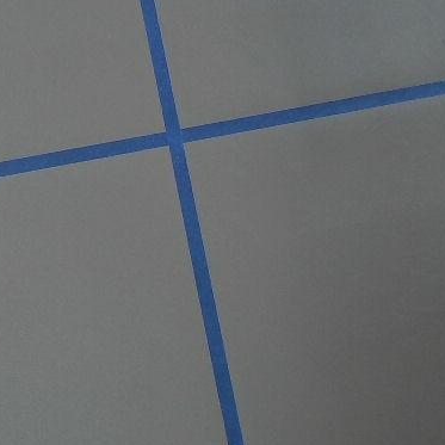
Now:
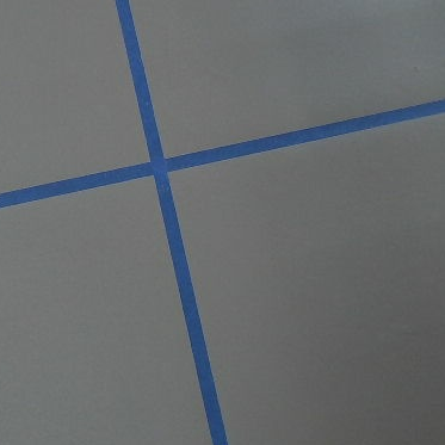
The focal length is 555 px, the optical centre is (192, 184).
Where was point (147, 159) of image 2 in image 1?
[162, 129]
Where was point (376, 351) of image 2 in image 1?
[395, 334]
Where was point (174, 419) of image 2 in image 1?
[185, 398]
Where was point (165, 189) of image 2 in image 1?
[180, 160]
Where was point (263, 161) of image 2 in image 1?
[283, 134]
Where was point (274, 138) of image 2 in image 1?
[296, 111]
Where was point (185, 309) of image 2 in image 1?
[199, 286]
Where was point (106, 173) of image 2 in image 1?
[120, 142]
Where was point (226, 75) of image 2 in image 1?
[246, 43]
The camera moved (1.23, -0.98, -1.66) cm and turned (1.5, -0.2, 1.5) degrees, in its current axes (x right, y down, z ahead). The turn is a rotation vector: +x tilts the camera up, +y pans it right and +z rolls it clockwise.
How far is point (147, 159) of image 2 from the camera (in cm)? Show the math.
Match in image 1: (162, 129)
Lens distortion: small
With the camera's turn undone = (162, 129) rotated by (-1.5, 0.2, -1.5) degrees = (163, 144)
Shift in x = 163 − 147 = 16 px
Pixels from centre = 163 − 192 = -29 px
Depth = (focal length × move right − pixels from centre × move ahead) ÷ shift = (555 × 1.23 − (-29) × (-1.66)) ÷ 16 = (682.65 − 48.14) ÷ 16 = 634.51 ÷ 16 = 39.7 cm
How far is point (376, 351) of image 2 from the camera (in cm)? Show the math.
Match in image 1: (395, 334)
Lens distortion: small
With the camera's turn undone = (395, 334) rotated by (-1.5, 0.2, -1.5) degrees = (403, 344)
Shift in x = 403 − 376 = 27 px
Pixels from centre = 403 − 192 = 211 px
Depth = (focal length × move right − pixels from centre × move ahead) ÷ shift = (555 × 1.23 − 211 × (-1.66)) ÷ 27 = (682.65 − (-350.26)) ÷ 27 = 1032.91 ÷ 27 = 38.3 cm
